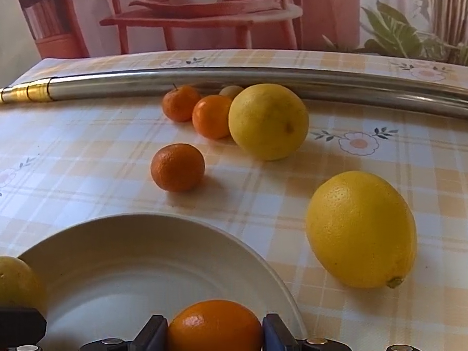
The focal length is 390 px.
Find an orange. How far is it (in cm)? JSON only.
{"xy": [213, 340], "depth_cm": 12.3}
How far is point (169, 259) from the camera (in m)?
0.22
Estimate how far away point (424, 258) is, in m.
0.20
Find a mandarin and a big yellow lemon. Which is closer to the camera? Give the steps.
Mandarin: pixel (211, 112), depth ≈ 28.7 cm
Big yellow lemon: pixel (361, 232), depth ≈ 16.6 cm
Depths: 16.6 < 28.7
Answer: big yellow lemon
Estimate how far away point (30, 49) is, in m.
1.07
